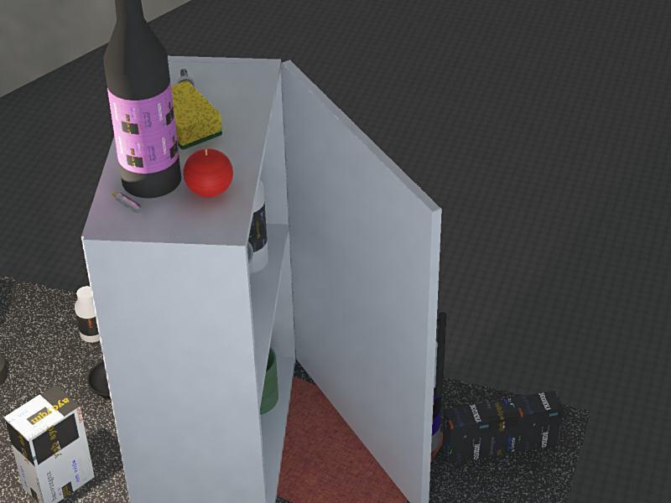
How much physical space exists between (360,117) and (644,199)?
92.4 centimetres

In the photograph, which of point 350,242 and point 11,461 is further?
point 11,461

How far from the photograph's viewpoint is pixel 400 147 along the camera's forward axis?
14.056 ft

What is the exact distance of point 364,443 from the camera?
2235mm

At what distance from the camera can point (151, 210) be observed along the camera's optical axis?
1741mm

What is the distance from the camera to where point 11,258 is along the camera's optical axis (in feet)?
12.89

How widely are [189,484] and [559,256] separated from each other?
209.5 centimetres

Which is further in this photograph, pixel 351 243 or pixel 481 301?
pixel 481 301

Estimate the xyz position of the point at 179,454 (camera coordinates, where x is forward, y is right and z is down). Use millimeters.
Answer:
(1958, -219, 285)

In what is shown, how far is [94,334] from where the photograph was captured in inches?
95.00

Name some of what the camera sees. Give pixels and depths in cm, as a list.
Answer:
- plug [127,202]: 173.7 cm
- bottle [86,315]: 238.2 cm

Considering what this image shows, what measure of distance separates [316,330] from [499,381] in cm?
139.1

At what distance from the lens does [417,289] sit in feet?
6.07

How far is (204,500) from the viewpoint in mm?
2022

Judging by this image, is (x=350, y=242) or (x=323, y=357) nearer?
(x=350, y=242)

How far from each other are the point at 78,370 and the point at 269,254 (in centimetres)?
46.5

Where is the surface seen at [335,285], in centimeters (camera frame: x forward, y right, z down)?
(210.4, -0.1, 5.1)

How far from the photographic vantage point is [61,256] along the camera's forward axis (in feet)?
12.90
